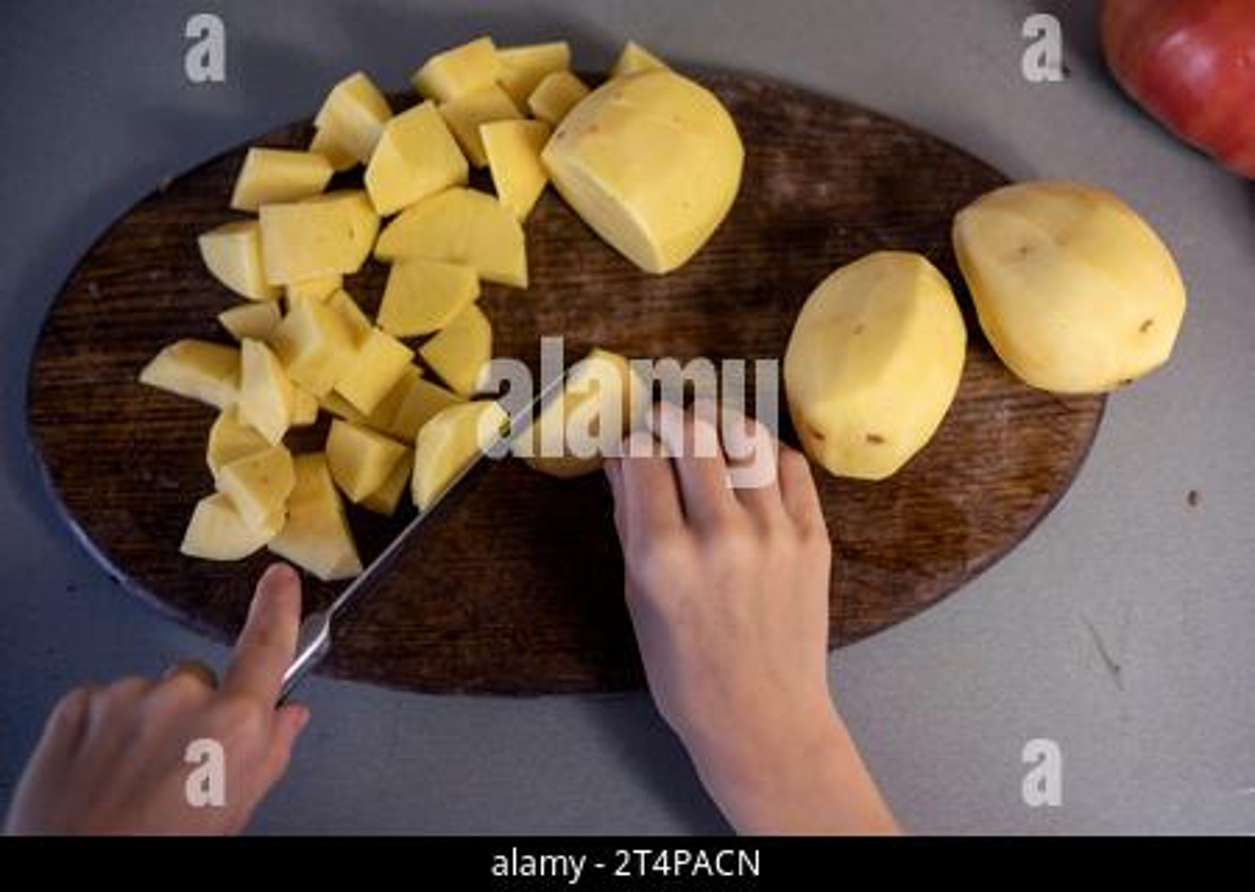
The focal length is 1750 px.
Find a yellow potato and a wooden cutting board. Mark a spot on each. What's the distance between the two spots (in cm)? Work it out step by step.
Yellow potato: pixel (874, 363), depth ≈ 60.5 cm
Wooden cutting board: pixel (514, 519), depth ≈ 63.9 cm
Difference across the image ≈ 13.8 cm
Depth difference = 63.9 − 60.5 = 3.4 cm
Straight-line distance = √(difference across the image² + depth difference²) = √(13.8² + 3.4²) = 14.2 cm
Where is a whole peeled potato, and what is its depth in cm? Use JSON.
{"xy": [1069, 285], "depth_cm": 60.9}
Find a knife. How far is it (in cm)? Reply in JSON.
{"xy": [383, 564], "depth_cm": 61.9}
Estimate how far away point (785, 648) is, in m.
0.609
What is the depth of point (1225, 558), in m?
0.662
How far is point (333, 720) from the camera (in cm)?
64.4
